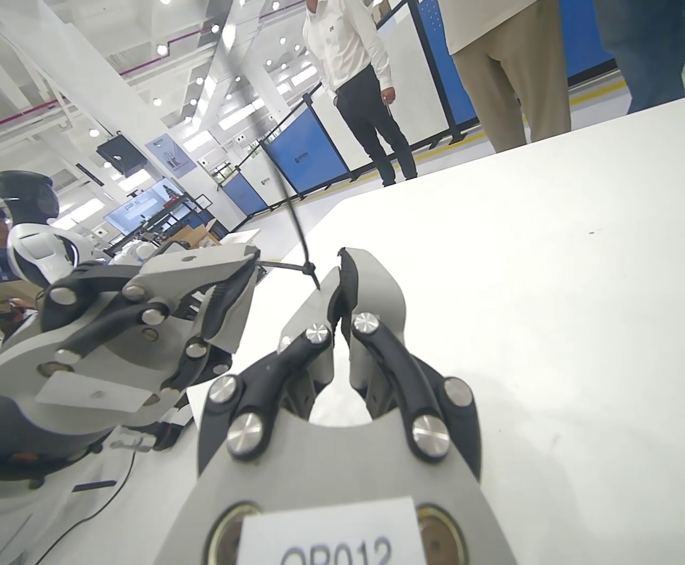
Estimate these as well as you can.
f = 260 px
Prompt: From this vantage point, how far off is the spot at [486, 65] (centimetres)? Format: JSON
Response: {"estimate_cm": 90.7}

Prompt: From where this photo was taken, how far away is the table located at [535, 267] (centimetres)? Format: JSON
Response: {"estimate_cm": 22.2}

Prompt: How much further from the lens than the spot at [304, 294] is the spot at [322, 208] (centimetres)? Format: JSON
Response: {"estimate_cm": 258.5}

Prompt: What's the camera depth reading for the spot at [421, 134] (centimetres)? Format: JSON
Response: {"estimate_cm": 239.1}

